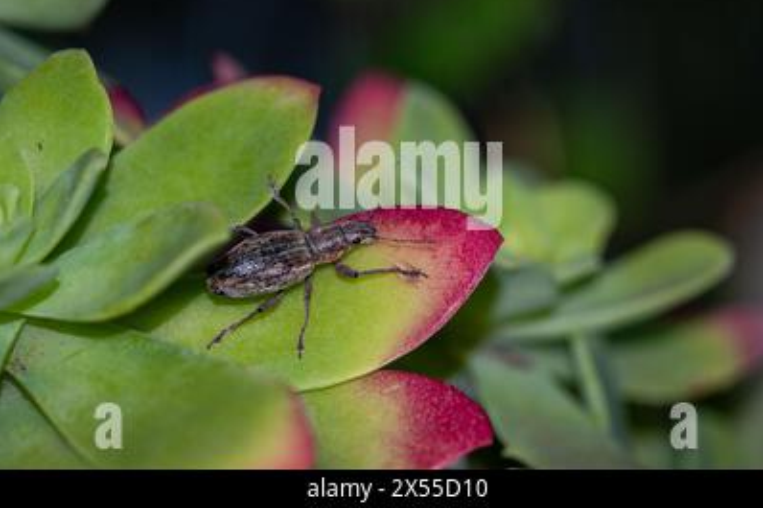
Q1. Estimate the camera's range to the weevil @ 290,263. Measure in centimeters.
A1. Approximately 11.2 centimeters.

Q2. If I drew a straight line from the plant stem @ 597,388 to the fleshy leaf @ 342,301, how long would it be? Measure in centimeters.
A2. Approximately 2.3 centimeters.

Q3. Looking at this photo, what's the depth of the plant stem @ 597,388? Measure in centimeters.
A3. Approximately 12.5 centimeters.

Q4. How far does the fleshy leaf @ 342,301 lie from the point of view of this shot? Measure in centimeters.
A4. Approximately 10.9 centimeters.

